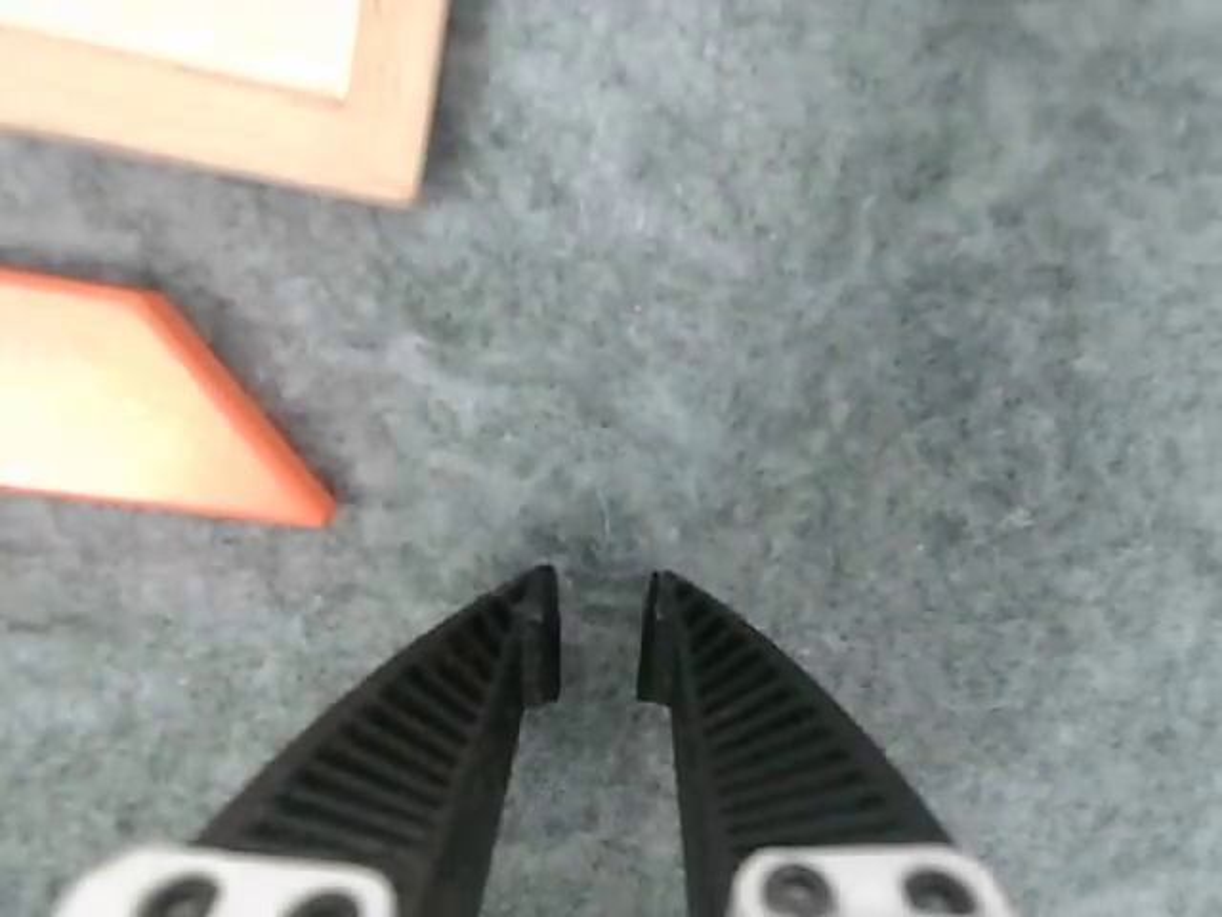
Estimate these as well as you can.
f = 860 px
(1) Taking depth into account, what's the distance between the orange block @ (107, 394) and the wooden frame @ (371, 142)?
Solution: 4.3 cm
